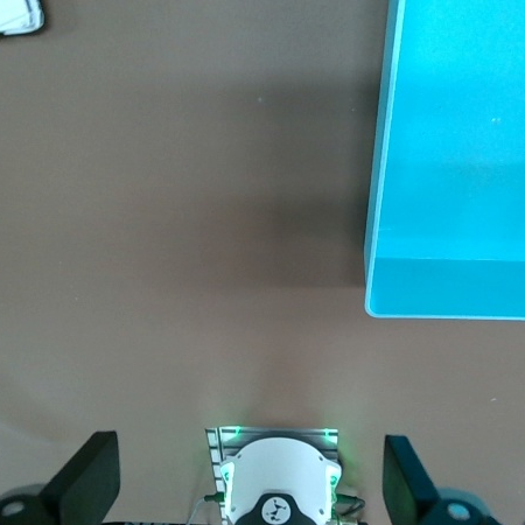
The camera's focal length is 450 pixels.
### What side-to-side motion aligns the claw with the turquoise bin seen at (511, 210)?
right 252 millimeters

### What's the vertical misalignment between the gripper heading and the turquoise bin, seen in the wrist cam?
up 98 millimeters

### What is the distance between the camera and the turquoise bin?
472 millimeters

